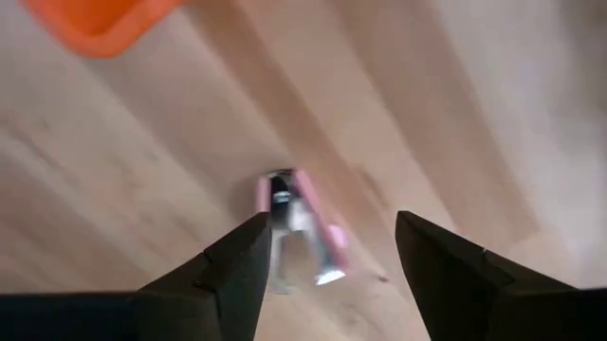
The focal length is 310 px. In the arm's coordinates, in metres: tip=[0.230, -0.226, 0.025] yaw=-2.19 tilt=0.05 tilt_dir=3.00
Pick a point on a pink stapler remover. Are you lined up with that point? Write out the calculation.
Pink stapler remover: pixel (303, 227)
Spot straight below the gripper: (330, 184)
Gap right in the picture ≈ -0.012 m
Gap up in the picture ≈ -0.016 m
Picture right, in the arm's axes = (cos(yaw), sin(yaw)) = (cos(-2.19), sin(-2.19)) = (-0.580, -0.814)
Picture up, in the arm's axes = (-sin(yaw), cos(yaw)) = (0.814, -0.580)
Move = gap right × picture right + gap up × picture up = -0.012 × (-0.580, -0.814) + (-0.016) × (0.814, -0.580) = (-0.006, 0.019) m
Goal = tip + move = (0.230, -0.226) + (-0.006, 0.019) = (0.224, -0.207) m
Length of the move = √((-0.006)² + 0.019²) = 0.01992 m
Lined up (within 0.02 m)? 0.01992 < 0.02, so yes
